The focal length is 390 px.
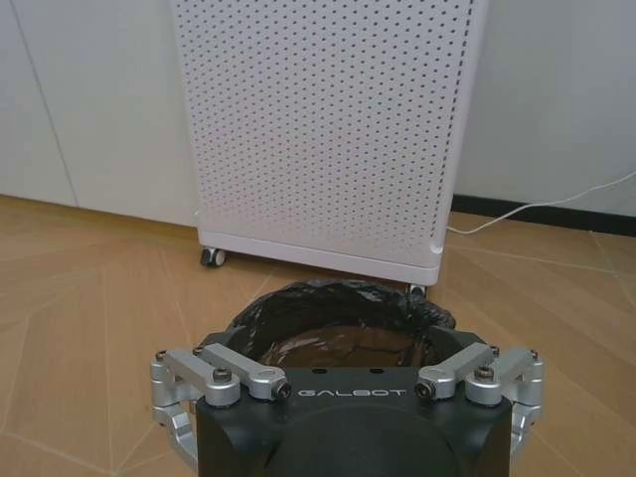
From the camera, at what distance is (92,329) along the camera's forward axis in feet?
2.523

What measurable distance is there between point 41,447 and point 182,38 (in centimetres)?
70.6

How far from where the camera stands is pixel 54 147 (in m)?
1.013

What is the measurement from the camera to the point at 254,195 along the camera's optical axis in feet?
2.730

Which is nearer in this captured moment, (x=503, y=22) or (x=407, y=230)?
(x=407, y=230)

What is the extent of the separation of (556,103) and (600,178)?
24.9 centimetres

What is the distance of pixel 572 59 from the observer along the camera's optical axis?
0.985 meters

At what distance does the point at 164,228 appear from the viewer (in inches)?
44.82

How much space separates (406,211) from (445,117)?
18.1 cm

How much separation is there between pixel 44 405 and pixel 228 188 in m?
0.500

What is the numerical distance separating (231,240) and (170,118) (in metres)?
0.302

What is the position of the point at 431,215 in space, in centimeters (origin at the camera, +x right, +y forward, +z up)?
(21.2, 73.4, 5.2)

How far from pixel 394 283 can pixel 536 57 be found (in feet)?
2.306

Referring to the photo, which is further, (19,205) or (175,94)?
(19,205)

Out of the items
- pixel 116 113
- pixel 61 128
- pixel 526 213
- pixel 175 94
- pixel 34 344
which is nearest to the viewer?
pixel 34 344

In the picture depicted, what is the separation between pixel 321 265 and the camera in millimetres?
863

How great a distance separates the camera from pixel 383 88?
65.7 centimetres

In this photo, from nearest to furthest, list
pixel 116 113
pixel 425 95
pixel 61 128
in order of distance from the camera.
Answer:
pixel 425 95
pixel 116 113
pixel 61 128

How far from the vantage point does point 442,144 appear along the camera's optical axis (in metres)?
0.670

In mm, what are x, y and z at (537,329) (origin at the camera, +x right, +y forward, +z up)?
(441, 786, -175)

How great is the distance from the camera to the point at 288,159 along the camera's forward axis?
77.0cm

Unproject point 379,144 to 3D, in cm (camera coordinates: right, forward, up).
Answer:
(10.8, 70.2, 17.6)

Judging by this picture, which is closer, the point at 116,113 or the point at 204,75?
the point at 204,75
